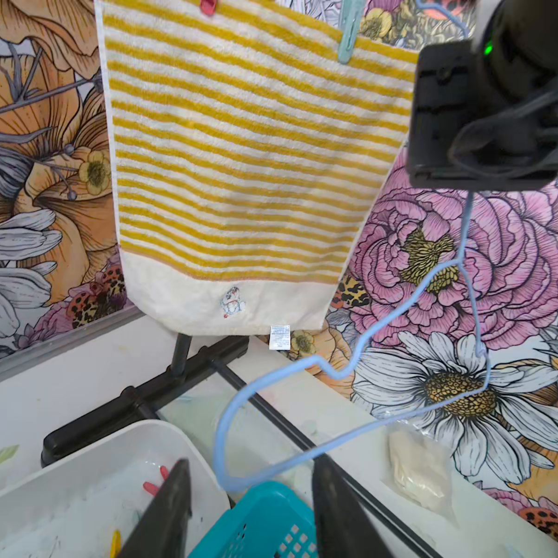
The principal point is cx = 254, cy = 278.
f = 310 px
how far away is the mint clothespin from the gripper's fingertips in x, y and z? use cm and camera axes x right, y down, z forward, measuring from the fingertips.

7.3, -22.9, 15.2

